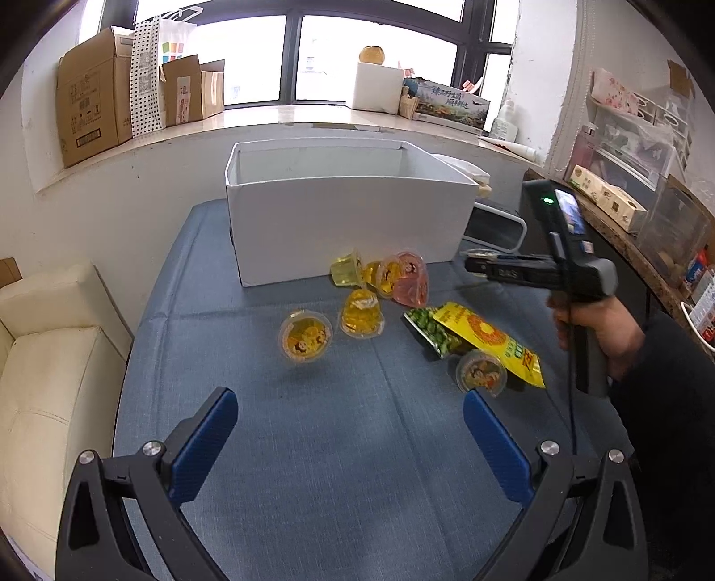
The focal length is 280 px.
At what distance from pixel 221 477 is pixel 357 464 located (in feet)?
0.332

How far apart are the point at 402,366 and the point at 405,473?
0.097 meters

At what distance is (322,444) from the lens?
186mm

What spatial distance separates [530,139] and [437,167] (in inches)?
24.35

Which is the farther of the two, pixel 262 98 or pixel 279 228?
pixel 262 98

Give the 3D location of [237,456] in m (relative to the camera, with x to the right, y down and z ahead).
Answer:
(-0.085, 0.109, 0.169)

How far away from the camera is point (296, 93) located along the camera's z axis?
0.794 metres

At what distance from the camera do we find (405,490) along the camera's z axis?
0.165m

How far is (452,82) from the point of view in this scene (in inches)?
32.75

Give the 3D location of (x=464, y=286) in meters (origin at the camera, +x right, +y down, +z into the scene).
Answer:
(0.144, -0.029, 0.335)

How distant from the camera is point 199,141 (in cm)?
40.6

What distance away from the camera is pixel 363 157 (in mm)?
413

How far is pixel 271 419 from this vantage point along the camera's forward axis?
7.65 inches

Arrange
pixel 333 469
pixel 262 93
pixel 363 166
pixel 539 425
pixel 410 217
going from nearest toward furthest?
pixel 333 469
pixel 539 425
pixel 410 217
pixel 363 166
pixel 262 93

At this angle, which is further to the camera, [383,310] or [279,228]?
[383,310]

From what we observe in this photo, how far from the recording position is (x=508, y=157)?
1.894 ft

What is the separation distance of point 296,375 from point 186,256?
237 mm

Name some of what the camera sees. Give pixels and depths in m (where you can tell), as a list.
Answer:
- cluttered shelf (626,209)
- yellow snack bag (491,339): 0.239 m
- box (349,223): 0.275 m
- green packet (433,330): 0.241 m
- cream sofa (45,357)
